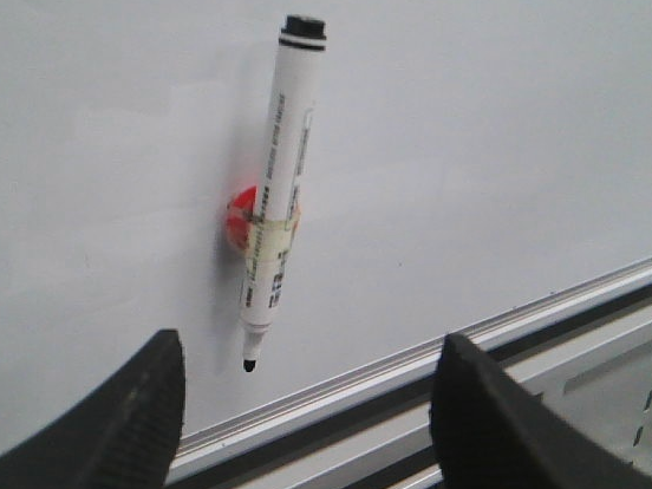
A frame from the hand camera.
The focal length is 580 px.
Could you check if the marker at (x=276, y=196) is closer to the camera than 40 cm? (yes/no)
Yes
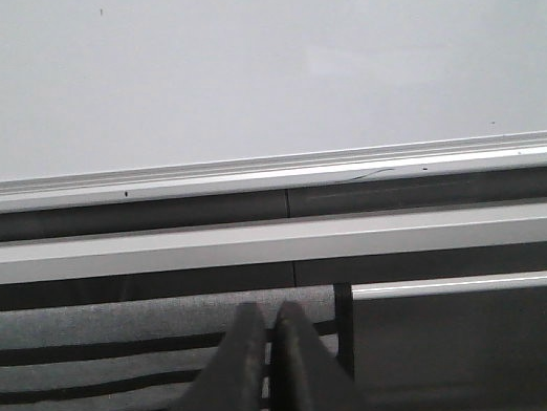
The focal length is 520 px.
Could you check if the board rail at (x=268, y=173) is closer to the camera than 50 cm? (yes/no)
Yes
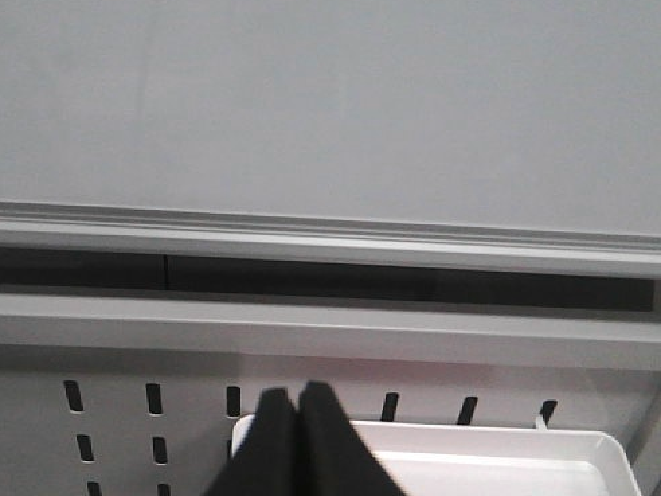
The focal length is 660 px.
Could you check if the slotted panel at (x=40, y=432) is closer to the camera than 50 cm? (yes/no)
Yes
